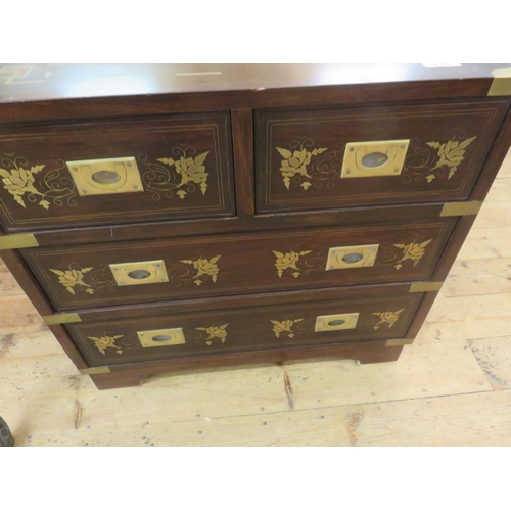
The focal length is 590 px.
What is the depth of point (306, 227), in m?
0.879
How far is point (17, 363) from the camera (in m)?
1.185
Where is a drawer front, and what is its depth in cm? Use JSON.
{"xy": [238, 264], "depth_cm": 91.8}
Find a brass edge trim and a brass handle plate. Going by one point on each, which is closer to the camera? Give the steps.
Brass edge trim: at (461, 208), depth: about 86.5 cm
Brass handle plate: at (105, 176), depth: about 78.5 cm
Compare the depths: 78.5 < 86.5
Answer: brass handle plate
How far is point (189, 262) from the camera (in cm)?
90.4
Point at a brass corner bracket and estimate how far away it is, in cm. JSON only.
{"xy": [62, 319], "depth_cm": 95.8}
